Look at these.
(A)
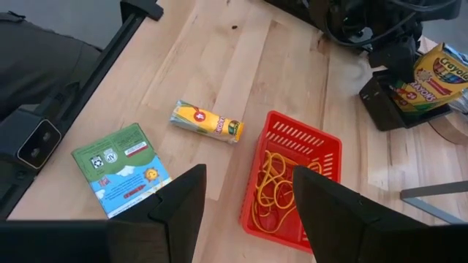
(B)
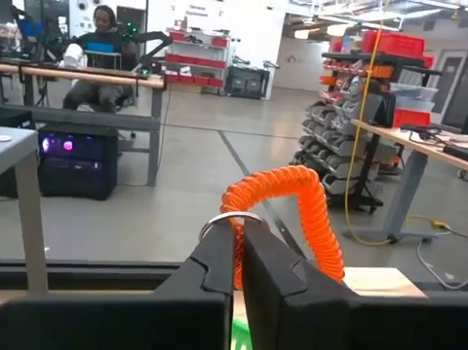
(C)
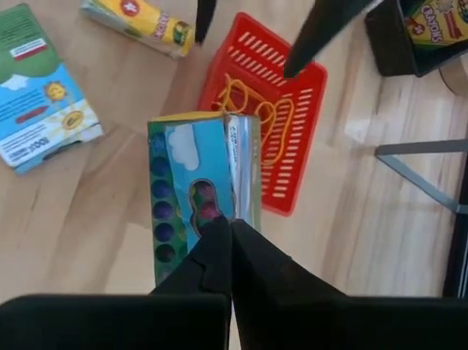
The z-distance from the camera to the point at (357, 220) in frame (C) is 43 cm.
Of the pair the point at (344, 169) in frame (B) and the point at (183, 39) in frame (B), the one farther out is the point at (183, 39) in frame (B).
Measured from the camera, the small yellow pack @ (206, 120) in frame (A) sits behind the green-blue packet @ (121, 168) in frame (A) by 6 cm.
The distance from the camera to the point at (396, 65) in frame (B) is 231 cm.
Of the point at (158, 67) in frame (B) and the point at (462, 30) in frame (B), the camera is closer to the point at (158, 67) in frame (B).
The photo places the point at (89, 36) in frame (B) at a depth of 237 cm.
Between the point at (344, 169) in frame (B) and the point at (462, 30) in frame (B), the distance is 356 cm.
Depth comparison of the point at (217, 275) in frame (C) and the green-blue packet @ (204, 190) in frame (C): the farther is the green-blue packet @ (204, 190) in frame (C).
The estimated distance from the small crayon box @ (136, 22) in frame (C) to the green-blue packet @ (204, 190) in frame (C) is 20 cm.
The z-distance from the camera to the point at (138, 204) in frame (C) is 28 cm.
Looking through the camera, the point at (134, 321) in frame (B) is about 3 cm away.
